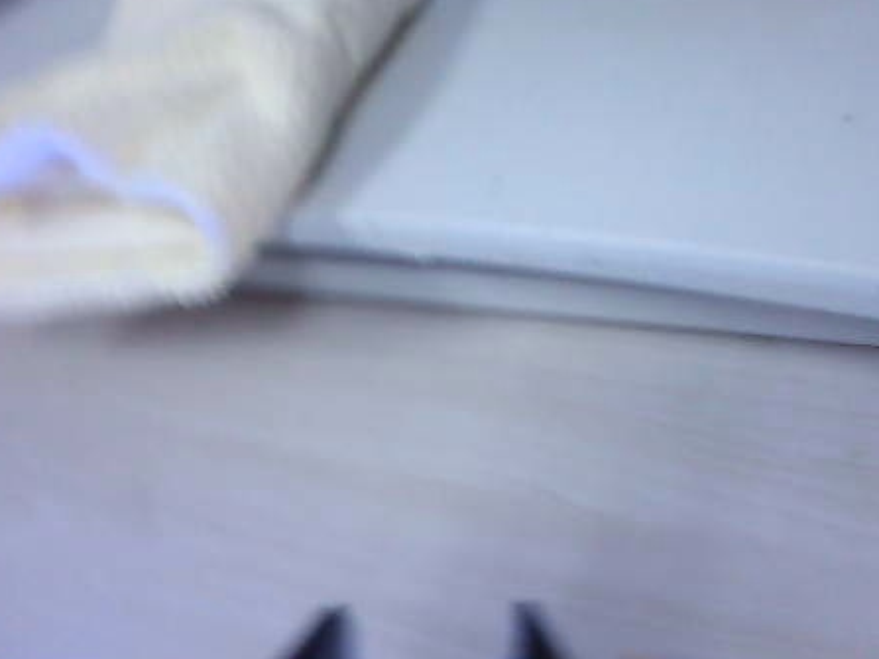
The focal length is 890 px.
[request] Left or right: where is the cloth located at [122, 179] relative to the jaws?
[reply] left
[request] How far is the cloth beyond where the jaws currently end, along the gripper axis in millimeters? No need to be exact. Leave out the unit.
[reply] 215
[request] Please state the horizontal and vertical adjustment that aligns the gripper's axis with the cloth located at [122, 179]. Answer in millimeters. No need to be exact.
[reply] 133 to the left; 55 down
